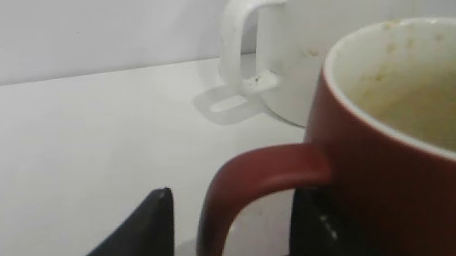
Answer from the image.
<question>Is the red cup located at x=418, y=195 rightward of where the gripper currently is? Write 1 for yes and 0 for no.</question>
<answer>1</answer>
